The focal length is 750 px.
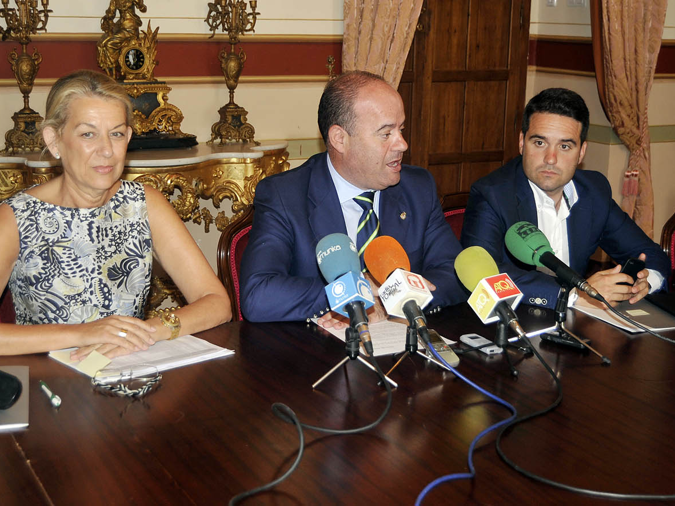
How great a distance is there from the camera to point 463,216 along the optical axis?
114 inches

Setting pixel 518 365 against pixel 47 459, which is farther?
pixel 518 365

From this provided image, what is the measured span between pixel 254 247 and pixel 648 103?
425 centimetres

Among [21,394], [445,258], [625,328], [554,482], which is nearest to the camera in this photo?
[554,482]

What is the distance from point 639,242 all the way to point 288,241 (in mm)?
1377

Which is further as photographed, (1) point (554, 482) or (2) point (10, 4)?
(2) point (10, 4)

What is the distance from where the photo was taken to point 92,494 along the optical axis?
1190 millimetres

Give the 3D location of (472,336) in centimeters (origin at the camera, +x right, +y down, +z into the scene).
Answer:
(35, 21, 193)

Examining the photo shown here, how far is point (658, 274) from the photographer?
2.62 meters

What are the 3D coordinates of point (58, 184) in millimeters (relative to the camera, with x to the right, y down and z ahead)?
(-849, -210, 2270)

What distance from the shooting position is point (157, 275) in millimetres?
4444

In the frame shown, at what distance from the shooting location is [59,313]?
2.22 meters

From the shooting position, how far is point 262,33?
15.2ft

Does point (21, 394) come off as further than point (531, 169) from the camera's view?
No

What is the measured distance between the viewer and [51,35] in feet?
13.4

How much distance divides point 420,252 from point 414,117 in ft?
9.55

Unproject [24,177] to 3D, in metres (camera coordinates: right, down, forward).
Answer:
(-1.60, -0.39, 3.81)

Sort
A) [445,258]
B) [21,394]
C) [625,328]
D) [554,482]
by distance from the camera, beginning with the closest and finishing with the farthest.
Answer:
[554,482]
[21,394]
[625,328]
[445,258]

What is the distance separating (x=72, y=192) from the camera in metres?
2.25

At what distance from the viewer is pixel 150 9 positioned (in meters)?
4.30

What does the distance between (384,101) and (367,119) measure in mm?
82

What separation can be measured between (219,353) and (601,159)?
440 centimetres

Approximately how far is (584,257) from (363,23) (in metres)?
2.51
